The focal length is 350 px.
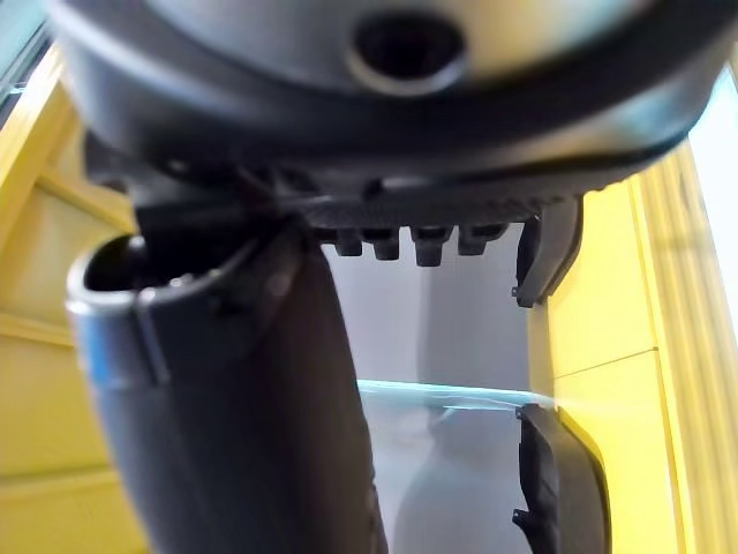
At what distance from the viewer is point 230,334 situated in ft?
0.150

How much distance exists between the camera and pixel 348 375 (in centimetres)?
5.6

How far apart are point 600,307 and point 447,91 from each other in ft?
0.432

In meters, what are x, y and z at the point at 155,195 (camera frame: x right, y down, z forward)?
(-0.042, -0.017, 0.066)

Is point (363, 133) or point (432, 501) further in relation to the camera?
point (432, 501)

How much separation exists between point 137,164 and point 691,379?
0.630 ft

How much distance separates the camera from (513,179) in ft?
0.232

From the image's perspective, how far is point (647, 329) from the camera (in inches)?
5.64

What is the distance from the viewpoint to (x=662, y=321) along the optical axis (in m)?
0.137

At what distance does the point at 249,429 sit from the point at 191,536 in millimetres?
21

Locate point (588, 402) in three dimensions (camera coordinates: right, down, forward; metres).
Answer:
(0.110, 0.062, 0.180)

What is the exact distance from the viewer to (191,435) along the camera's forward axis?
66 mm

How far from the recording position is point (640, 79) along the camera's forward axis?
6.1cm

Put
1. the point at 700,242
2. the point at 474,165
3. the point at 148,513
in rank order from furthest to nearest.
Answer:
the point at 700,242 > the point at 474,165 > the point at 148,513

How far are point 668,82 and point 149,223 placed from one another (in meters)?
0.099

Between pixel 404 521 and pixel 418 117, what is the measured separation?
15.9cm

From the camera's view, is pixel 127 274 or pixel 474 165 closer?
pixel 127 274

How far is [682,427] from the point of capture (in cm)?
13.5

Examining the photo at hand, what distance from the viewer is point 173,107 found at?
0.059m

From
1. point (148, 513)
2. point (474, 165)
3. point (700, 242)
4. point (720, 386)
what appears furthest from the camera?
point (720, 386)

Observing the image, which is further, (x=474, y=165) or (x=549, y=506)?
(x=549, y=506)

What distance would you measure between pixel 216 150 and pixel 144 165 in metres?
0.014

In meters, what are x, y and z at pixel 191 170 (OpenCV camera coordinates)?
(-0.035, -0.021, 0.066)
